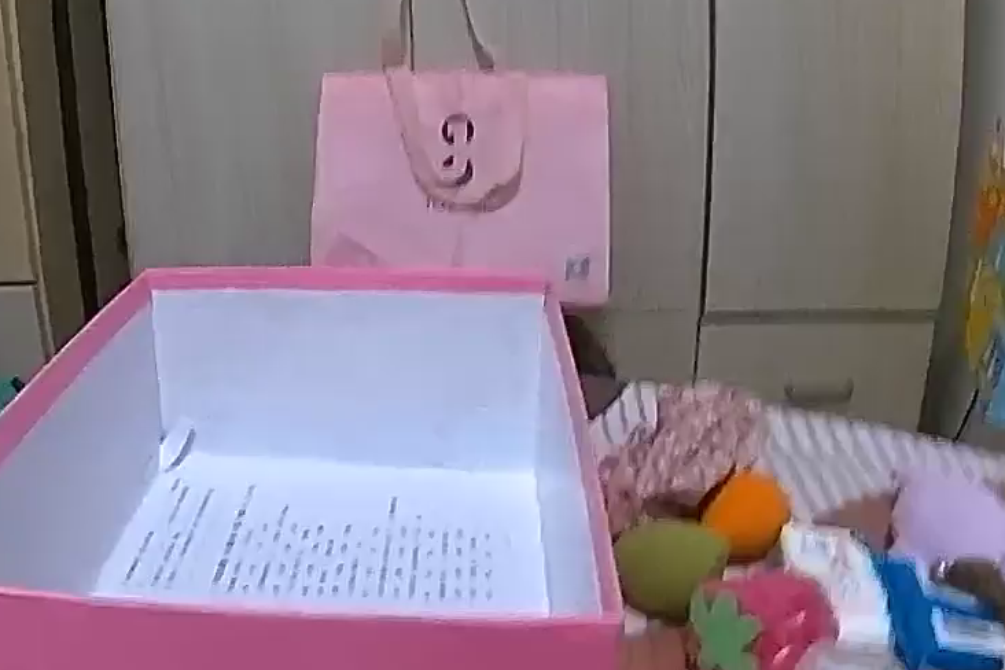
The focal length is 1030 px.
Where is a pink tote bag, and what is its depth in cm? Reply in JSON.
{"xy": [481, 169], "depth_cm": 104.3}
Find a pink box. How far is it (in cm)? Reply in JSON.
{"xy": [290, 529], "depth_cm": 48.2}
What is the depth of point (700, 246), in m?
1.185
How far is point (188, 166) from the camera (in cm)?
115.1
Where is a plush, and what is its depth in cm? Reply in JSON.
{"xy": [945, 516], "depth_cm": 42.8}
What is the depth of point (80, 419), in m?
0.420
